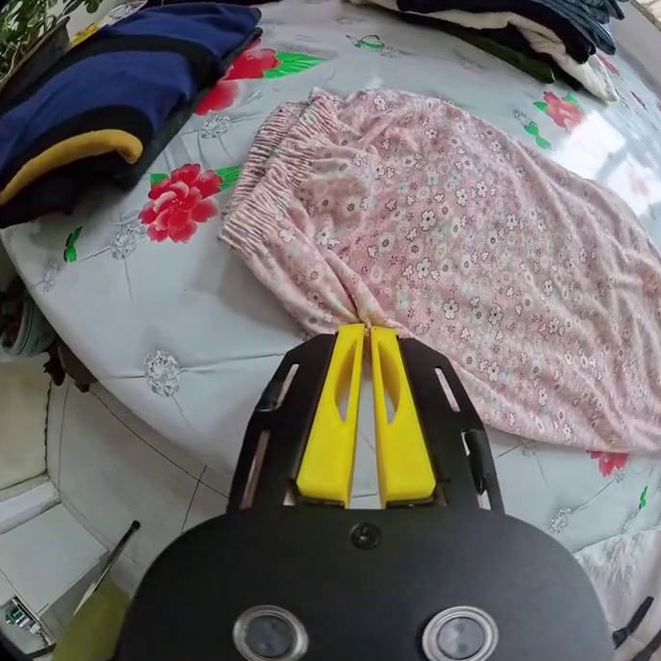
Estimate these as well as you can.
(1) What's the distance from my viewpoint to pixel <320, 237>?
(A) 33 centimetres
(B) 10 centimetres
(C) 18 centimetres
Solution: C
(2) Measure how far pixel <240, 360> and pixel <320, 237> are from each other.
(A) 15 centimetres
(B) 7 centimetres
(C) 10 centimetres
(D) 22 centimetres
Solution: C
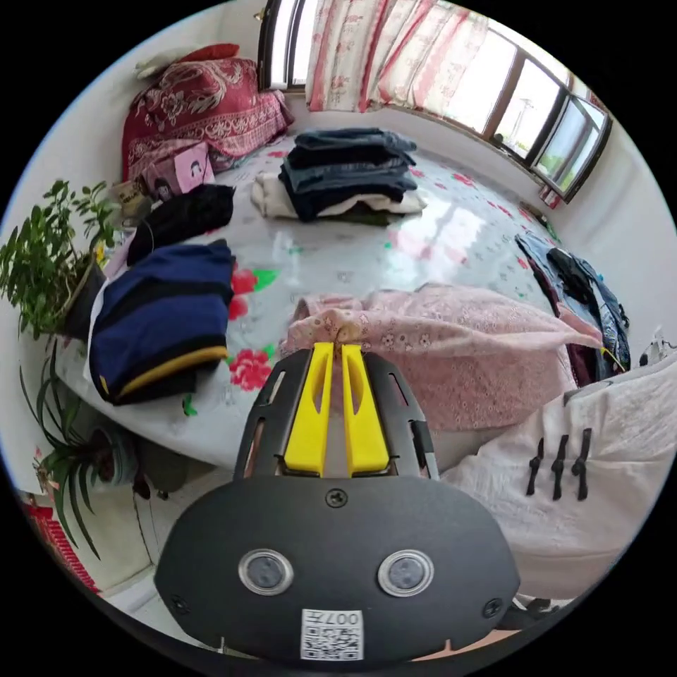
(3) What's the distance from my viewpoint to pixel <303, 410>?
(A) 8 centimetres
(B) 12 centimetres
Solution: A
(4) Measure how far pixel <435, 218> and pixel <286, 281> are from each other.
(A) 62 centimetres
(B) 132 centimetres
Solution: A
